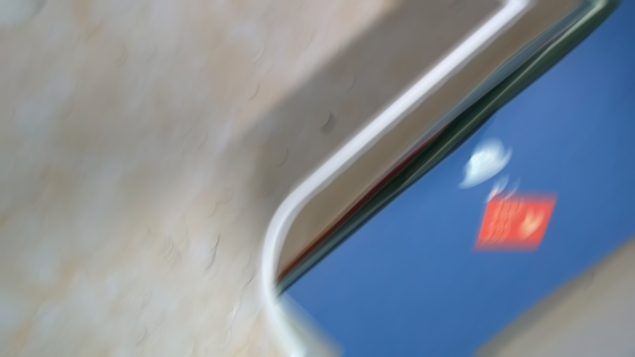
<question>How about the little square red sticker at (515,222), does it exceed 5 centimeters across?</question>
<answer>no</answer>
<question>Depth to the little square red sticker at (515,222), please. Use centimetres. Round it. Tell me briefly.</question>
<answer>That's 20 centimeters.</answer>
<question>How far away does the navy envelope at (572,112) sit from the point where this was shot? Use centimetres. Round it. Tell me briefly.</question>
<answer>It's roughly 19 centimeters from the lens.</answer>
